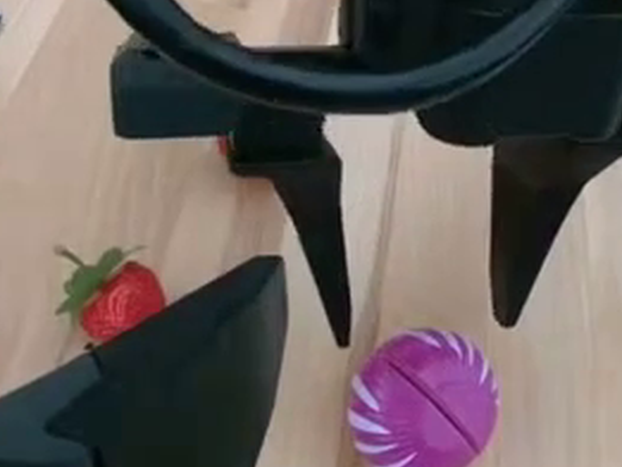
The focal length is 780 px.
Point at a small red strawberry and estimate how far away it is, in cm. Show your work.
Position in the image: (117, 296)
Edges: (67, 295), (163, 295)
Span in pixels = 163 - 67 = 96 px
Physical span ≈ 3.6 cm
Distance from the camera = focal length * physical span / span in pixels = 780 * 3.6 / 96 = 29.2 cm
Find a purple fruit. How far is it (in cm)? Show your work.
Position in the image: (423, 408)
Edges: (367, 462), (478, 351)
Span in pixels = sqrt((478 - 367)^2 + (462 - 351)^2) = 157 px
Physical span ≈ 5.4 cm
Distance from the camera = focal length * physical span / span in pixels = 780 * 5.4 / 157 = 26.8 cm
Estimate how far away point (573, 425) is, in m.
0.312
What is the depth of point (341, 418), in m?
0.298
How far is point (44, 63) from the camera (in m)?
0.378
